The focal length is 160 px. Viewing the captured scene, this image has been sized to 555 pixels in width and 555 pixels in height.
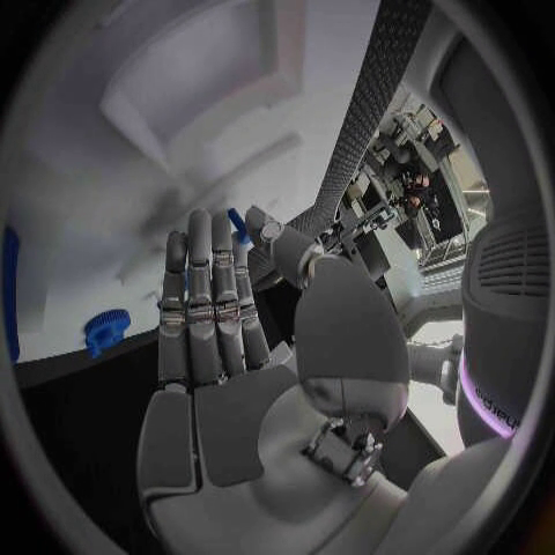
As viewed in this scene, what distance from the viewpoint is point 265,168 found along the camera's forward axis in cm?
11.0

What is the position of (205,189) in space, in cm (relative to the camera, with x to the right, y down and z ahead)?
(-4.8, -4.8, 9.3)

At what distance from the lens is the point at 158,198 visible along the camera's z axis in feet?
0.236

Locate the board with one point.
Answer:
(139, 174)

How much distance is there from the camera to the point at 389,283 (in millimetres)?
3088

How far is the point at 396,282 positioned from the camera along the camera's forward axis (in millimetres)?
3020

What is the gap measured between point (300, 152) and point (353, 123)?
74 mm

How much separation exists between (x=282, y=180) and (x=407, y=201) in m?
3.136

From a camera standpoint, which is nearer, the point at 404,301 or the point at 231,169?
the point at 231,169

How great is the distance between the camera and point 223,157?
0.081m

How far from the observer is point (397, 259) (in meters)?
2.978

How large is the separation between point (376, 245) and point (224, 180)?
150.8 centimetres

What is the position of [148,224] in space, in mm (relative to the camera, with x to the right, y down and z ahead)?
(-85, -28, 81)

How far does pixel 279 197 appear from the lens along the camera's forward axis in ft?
0.539

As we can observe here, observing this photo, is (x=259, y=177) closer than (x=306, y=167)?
Yes

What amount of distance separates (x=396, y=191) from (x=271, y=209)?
10.092 ft

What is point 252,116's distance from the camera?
67 mm

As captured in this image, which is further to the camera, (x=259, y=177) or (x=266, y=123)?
(x=259, y=177)
